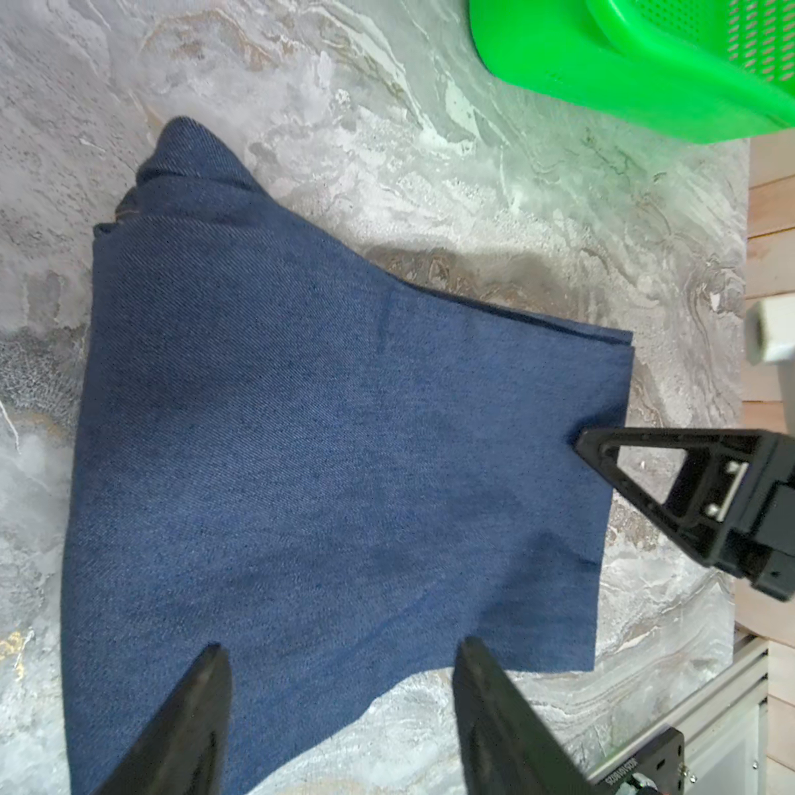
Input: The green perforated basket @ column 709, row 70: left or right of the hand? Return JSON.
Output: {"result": "right"}
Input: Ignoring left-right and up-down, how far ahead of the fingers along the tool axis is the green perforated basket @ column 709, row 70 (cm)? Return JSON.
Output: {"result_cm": 23.0}
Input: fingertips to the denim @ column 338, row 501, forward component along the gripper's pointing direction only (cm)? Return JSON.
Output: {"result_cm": 9.5}
